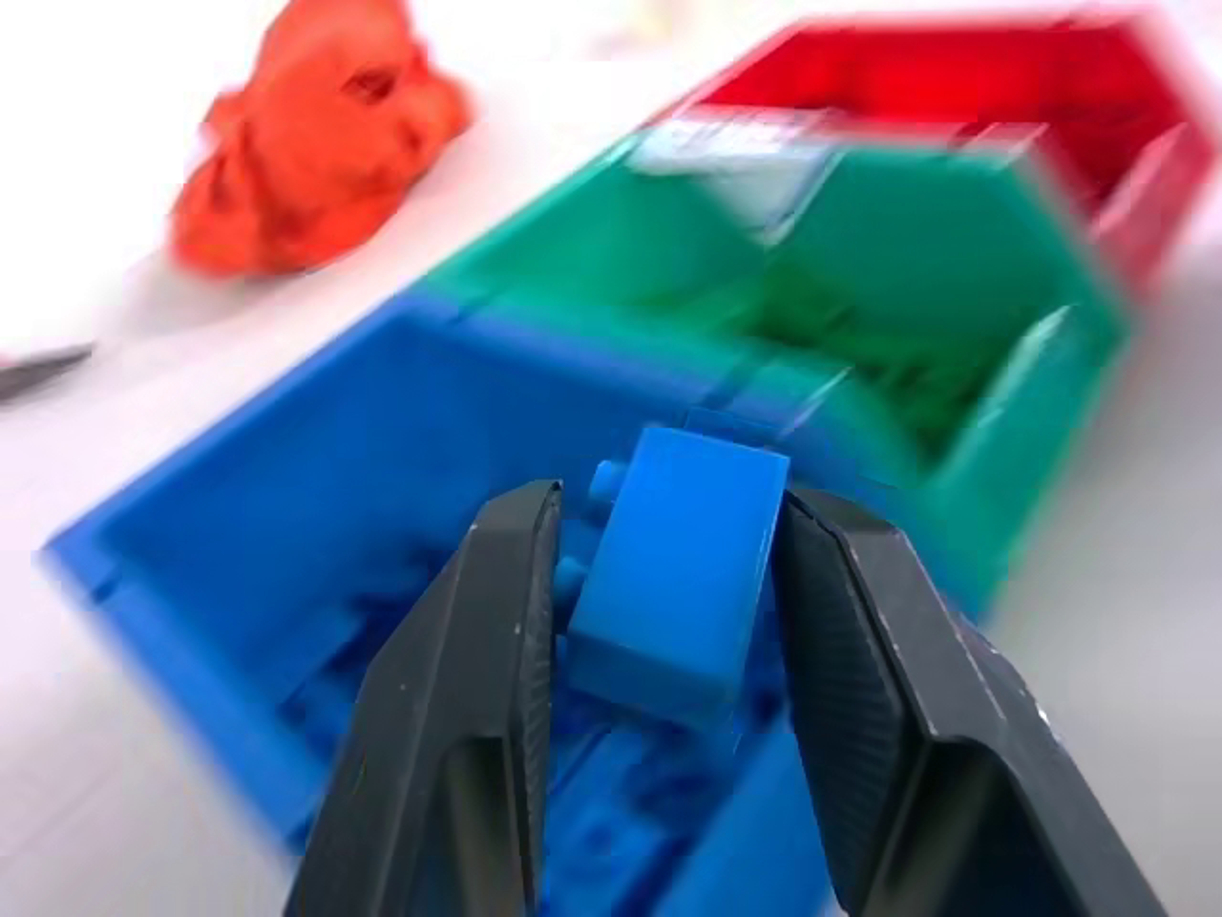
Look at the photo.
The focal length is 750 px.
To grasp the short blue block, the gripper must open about 1.9 cm.
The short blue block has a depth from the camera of 8.5 cm.
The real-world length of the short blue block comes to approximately 3.5 cm.
